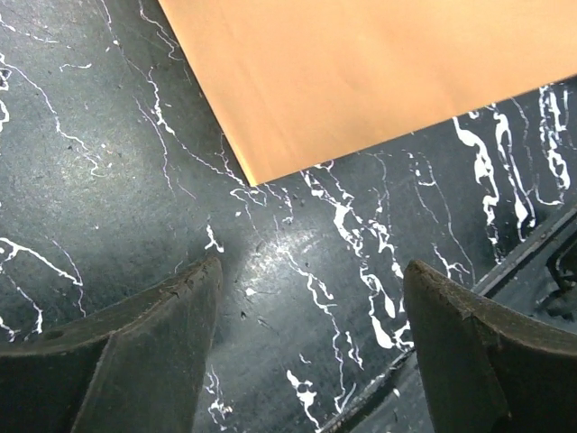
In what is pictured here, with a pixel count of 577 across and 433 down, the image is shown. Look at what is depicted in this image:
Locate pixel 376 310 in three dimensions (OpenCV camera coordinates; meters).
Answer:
(0.058, 0.062, 0.252)

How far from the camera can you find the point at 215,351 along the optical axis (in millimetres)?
206

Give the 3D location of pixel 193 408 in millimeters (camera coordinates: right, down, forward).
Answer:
(-29, 60, 122)

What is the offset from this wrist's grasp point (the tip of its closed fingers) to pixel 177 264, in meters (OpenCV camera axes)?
(-0.065, 0.005, 0.051)

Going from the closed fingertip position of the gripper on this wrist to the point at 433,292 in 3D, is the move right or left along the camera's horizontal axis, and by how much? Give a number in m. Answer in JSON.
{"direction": "right", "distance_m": 0.033}

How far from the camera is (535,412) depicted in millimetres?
58

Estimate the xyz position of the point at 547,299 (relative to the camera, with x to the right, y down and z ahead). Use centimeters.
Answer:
(23.9, 7.6, 33.8)

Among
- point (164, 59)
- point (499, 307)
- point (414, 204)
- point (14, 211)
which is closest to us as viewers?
point (499, 307)

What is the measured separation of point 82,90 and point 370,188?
16.9cm

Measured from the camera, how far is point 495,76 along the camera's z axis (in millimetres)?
91

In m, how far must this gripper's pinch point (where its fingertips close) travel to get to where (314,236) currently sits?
0.086

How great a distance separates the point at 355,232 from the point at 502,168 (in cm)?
16.3

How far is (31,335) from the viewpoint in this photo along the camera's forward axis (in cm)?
17.3

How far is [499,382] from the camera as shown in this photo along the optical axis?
0.069 meters

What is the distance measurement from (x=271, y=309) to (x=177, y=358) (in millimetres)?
117

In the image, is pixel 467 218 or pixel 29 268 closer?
pixel 29 268

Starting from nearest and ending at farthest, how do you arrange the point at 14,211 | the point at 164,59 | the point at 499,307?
the point at 499,307, the point at 14,211, the point at 164,59

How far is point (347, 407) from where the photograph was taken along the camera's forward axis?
9.41 inches

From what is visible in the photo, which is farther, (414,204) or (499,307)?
(414,204)

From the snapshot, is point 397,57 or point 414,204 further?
point 414,204

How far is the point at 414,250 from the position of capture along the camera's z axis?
269 mm

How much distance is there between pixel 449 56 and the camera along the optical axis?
9.7cm

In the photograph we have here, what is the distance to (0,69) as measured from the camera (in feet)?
0.569

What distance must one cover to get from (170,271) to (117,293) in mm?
25

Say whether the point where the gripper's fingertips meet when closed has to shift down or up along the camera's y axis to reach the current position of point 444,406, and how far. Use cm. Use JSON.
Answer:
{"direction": "down", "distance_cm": 3.1}

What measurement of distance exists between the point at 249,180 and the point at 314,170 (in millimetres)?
43

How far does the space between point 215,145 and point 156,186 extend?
38 mm
